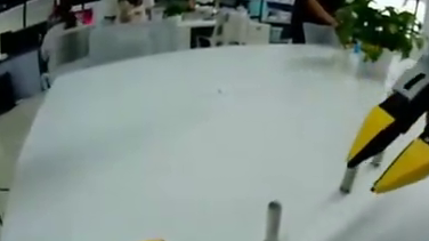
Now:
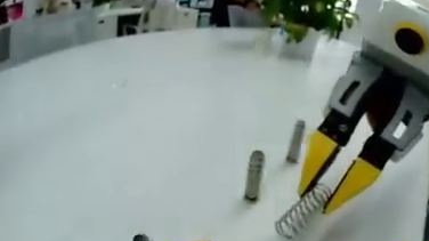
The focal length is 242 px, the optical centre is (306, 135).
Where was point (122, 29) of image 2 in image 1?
[195, 39]
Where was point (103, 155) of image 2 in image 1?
[210, 149]
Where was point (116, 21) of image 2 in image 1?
[189, 32]
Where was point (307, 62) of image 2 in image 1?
[382, 80]
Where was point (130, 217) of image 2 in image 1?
[241, 198]
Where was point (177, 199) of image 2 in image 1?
[283, 187]
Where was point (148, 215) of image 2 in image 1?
[258, 197]
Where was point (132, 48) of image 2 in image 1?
[217, 59]
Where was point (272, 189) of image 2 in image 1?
[360, 185]
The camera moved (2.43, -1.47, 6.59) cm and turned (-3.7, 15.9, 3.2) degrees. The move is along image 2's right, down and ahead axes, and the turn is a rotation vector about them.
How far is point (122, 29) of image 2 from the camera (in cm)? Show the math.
Same point in image 1: (195, 39)
Lens distortion: too large to triangulate
Depth: about 198.4 cm
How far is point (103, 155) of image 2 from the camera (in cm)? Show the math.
Same point in image 1: (210, 149)
Lens distortion: too large to triangulate
Depth: about 22.4 cm
